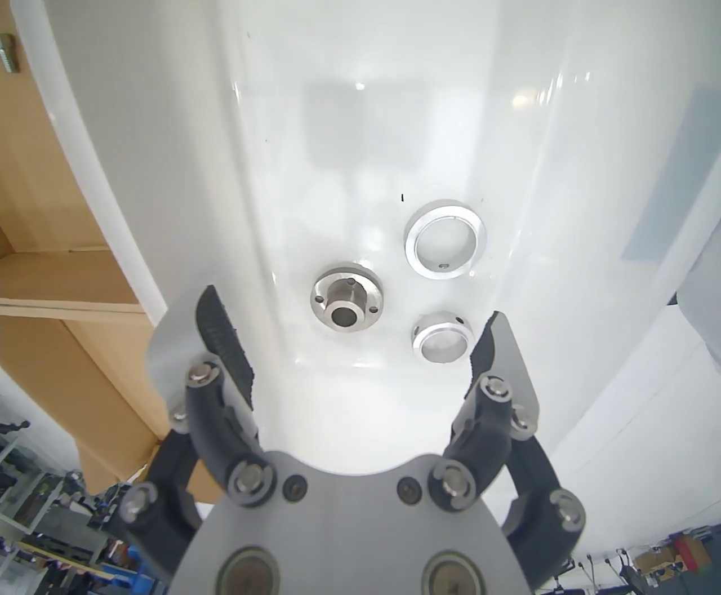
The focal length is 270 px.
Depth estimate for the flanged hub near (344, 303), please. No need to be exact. 7 inches.
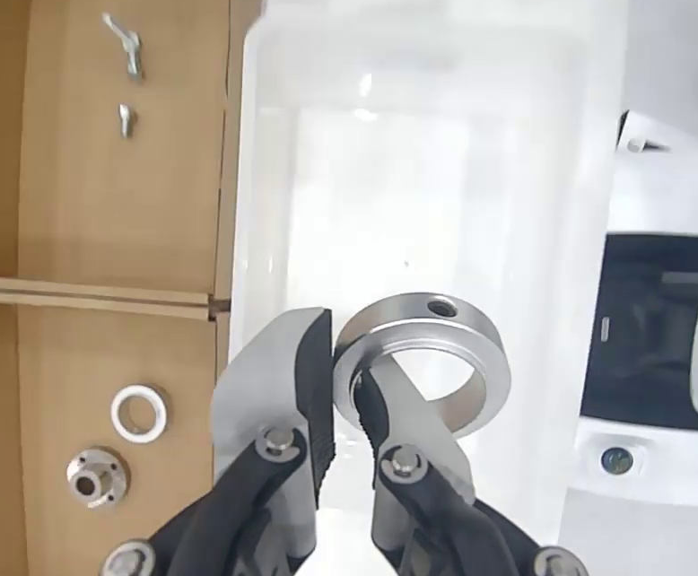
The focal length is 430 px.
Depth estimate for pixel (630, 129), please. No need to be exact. 34 inches.
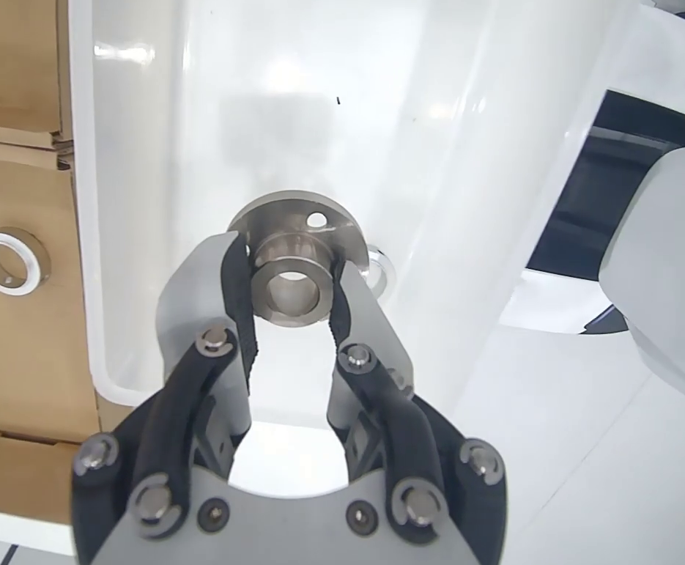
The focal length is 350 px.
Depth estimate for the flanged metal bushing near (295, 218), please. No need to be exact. 5 inches.
